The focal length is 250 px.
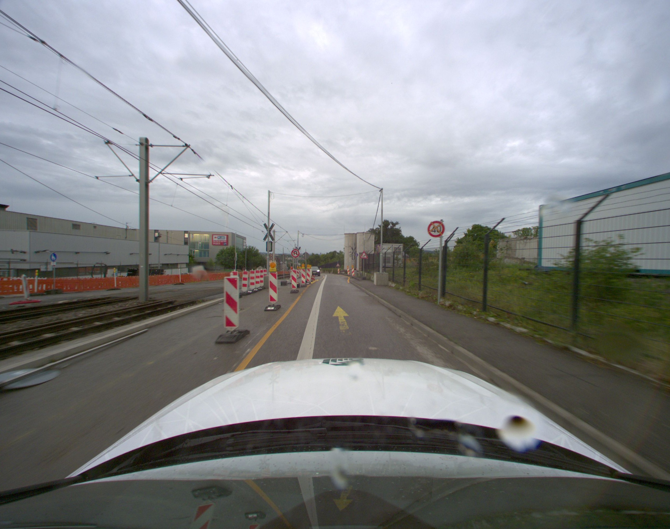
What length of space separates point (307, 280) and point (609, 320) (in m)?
18.2

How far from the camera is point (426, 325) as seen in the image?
5704mm

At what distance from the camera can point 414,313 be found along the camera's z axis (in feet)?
23.6

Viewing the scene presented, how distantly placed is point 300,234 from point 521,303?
105 ft

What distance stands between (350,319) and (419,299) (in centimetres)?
435

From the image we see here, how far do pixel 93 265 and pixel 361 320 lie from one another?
4913 centimetres

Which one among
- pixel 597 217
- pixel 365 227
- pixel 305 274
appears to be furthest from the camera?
pixel 365 227

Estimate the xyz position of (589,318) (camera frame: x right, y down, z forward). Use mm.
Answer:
(4925, 1085, 4941)

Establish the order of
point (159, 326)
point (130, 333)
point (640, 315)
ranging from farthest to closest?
point (159, 326), point (130, 333), point (640, 315)

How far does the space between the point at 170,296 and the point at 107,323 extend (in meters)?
5.91

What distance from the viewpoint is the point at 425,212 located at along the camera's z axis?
889 centimetres

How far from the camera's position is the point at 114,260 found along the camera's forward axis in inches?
1650

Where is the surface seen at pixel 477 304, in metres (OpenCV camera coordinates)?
(4.08, 1.20, 7.41)

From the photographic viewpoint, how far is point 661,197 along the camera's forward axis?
704 centimetres

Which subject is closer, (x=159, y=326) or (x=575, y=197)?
(x=159, y=326)

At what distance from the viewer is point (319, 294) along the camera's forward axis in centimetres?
1298

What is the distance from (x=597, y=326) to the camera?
14.5ft

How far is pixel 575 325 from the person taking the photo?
173 inches

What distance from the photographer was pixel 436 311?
7.56 m

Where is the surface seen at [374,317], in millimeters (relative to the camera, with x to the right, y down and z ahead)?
(1025, 1561, 7270)

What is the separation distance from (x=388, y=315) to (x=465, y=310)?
2.20 metres

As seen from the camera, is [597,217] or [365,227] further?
[365,227]
